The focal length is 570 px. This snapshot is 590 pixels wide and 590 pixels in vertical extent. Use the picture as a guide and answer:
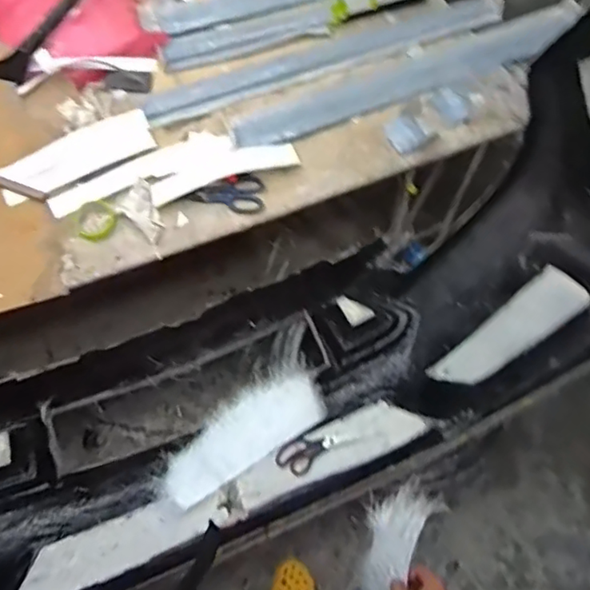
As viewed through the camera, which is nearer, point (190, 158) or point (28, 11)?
point (190, 158)

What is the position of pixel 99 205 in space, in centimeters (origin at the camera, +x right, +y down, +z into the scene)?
(-44.1, -20.1, 128.6)

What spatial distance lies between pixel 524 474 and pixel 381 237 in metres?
0.79

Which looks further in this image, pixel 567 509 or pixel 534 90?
pixel 567 509

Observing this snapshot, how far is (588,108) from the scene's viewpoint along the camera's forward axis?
1.02m

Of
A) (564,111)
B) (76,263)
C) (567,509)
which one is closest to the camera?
(564,111)

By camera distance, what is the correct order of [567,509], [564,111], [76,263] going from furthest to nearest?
1. [567,509]
2. [76,263]
3. [564,111]

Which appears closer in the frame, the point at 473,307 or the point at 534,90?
the point at 534,90

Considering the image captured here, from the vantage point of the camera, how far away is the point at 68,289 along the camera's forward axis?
120.2 cm

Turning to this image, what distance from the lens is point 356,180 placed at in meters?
1.30

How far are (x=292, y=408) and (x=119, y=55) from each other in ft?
3.26

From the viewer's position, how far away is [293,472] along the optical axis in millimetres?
1235

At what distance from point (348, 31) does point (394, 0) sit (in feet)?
0.54

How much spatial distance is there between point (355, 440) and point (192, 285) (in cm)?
83.4

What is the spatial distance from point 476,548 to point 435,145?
3.368 feet

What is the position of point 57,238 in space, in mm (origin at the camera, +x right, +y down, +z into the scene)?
(-522, -124, 1250)

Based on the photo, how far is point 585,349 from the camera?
43.92 inches

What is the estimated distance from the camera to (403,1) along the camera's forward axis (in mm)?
1560

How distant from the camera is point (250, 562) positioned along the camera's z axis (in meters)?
1.45

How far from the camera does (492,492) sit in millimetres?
1593

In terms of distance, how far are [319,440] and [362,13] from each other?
113.1 cm

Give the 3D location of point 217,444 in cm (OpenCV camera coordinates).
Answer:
(-17.3, 33.7, 128.0)

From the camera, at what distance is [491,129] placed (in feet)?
4.54
